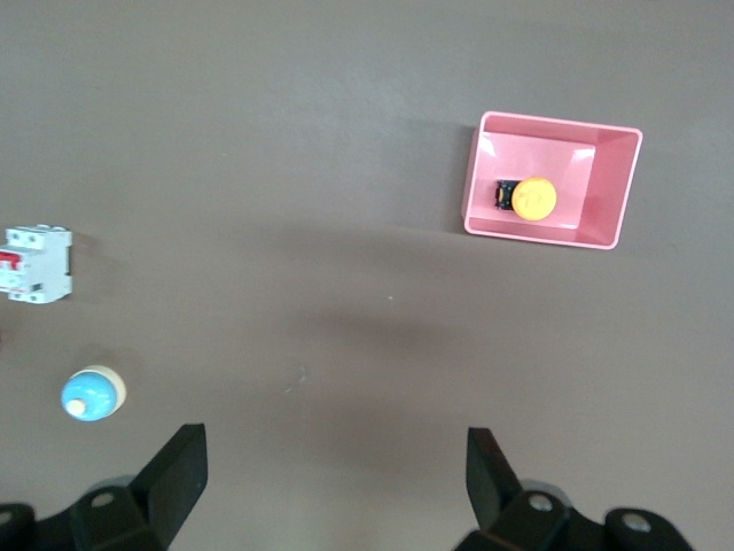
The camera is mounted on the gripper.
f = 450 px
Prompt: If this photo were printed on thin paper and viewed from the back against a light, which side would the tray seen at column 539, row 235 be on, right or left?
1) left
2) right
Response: 1

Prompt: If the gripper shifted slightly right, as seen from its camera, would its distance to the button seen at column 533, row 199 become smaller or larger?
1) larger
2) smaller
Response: 2

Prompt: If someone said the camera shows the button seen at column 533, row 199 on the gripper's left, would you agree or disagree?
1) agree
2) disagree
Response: 2

